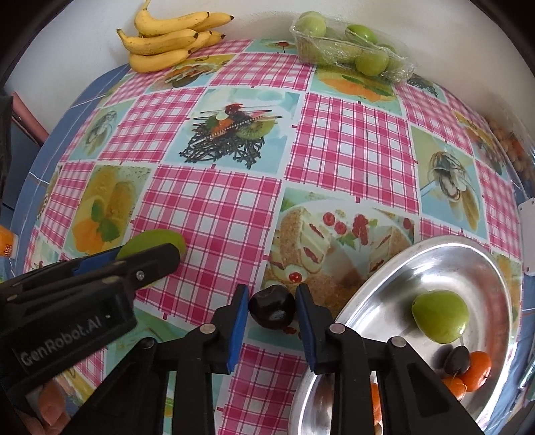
1. what sideways direction should the metal bowl near x=381, y=295 move in to be centred in the image horizontally?
left
2. Which way along the image's horizontal axis does the metal bowl near x=381, y=295 need to go to meet the glossy dark plum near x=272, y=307? Reply with left or right.
left
3. Is the glossy dark plum broader than 0.6 in? Write 1 for yes and 0 for no.
1
